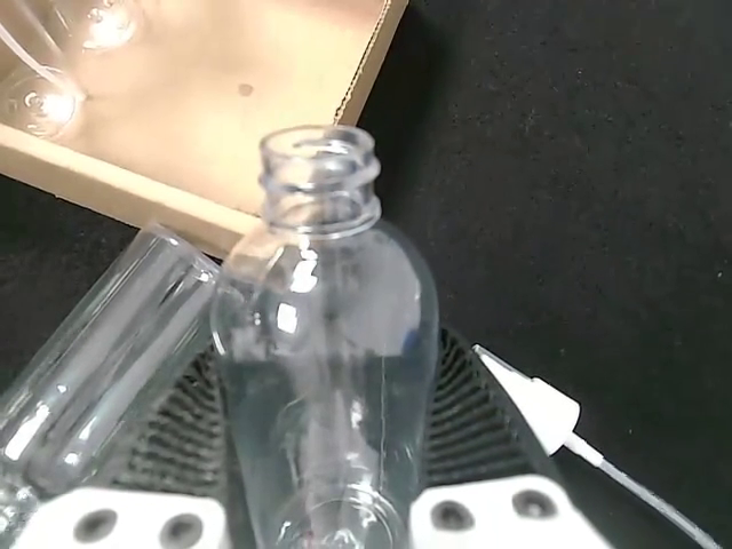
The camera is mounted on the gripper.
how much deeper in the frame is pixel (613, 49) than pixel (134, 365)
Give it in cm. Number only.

5.8

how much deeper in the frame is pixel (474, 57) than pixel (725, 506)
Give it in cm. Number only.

4.6

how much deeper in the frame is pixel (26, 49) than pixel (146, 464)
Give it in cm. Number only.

14.1

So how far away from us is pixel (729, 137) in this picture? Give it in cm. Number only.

22.7

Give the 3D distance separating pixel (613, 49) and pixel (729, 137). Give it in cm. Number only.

6.3

